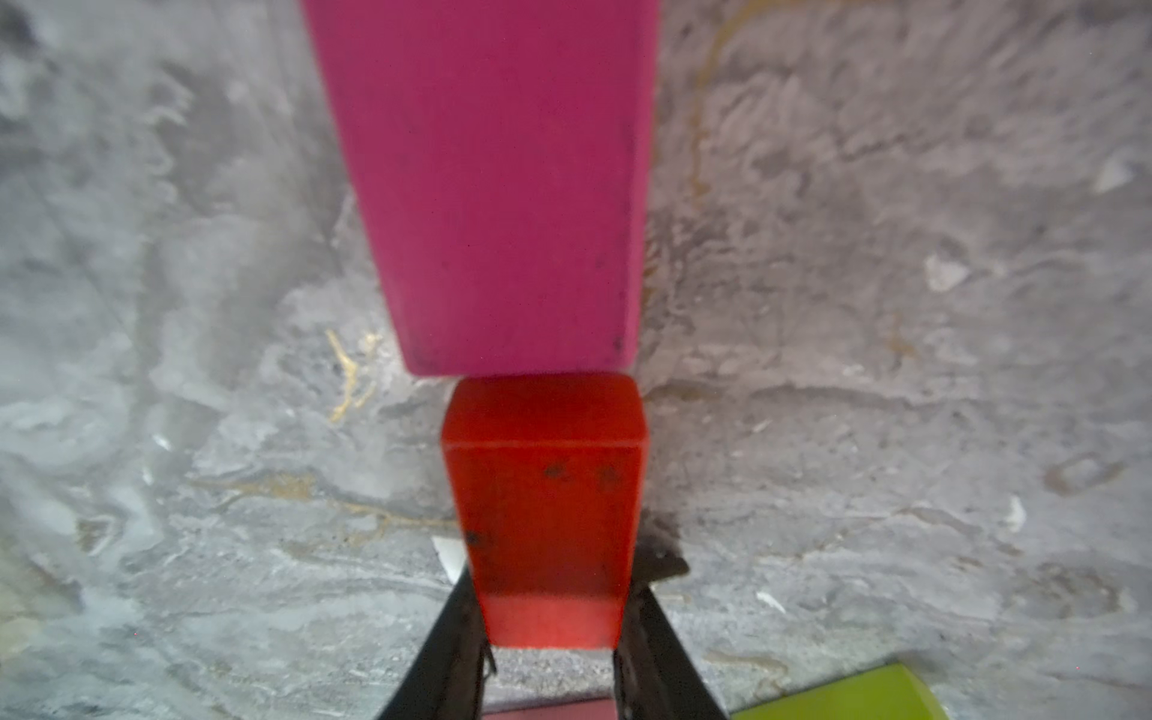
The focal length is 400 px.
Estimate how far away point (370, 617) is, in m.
0.108
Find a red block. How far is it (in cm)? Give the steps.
Position in the image: (548, 499)
Edges: (456, 512), (639, 512)
Span in pixels = 639 − 456 = 183 px
Real span ≈ 2.7 cm
Distance from the camera = focal length × real span ÷ span in pixels = 400 × 2.7 ÷ 183 = 5.9 cm
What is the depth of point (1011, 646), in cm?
11.7
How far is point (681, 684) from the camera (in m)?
0.060
